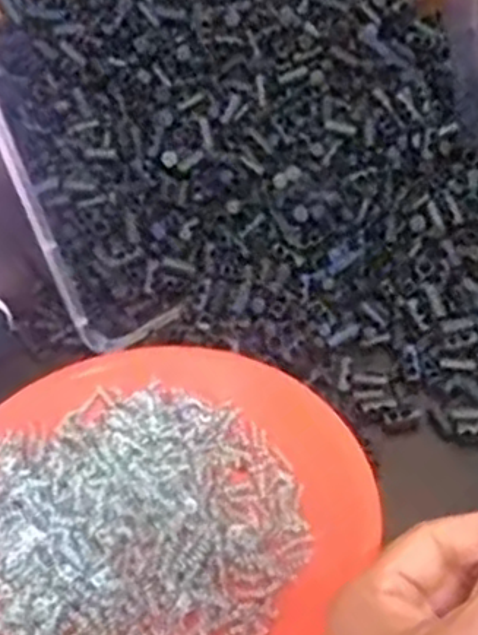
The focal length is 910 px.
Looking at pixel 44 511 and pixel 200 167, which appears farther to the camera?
pixel 200 167

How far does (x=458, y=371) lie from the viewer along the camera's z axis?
45.3cm

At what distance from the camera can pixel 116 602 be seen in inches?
14.81

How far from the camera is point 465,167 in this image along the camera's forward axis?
52.5 centimetres

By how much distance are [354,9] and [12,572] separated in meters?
0.366

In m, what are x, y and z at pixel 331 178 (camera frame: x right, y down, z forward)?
(0.052, -0.077, 0.511)

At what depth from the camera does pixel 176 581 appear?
0.382 meters

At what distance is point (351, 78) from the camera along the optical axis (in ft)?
1.743

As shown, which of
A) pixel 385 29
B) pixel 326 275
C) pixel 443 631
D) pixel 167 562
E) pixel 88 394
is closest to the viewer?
pixel 443 631

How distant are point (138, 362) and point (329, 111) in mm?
188

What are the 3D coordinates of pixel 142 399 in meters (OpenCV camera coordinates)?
(-0.047, 0.040, 0.441)

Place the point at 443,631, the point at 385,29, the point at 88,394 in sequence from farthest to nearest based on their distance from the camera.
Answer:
the point at 385,29, the point at 88,394, the point at 443,631

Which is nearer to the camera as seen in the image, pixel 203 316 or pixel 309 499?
pixel 309 499

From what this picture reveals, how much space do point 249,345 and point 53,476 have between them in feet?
0.386

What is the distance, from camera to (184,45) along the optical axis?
523 mm

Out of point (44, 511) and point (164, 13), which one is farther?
point (164, 13)

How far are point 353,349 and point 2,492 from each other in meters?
0.186

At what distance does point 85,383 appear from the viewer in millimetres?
444

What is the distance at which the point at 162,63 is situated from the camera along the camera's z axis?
522mm

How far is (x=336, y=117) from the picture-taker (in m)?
0.525

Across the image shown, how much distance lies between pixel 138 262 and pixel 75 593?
18.0cm

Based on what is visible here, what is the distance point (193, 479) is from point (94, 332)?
0.330 feet

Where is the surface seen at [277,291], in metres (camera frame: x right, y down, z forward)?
(0.020, -0.014, 0.481)
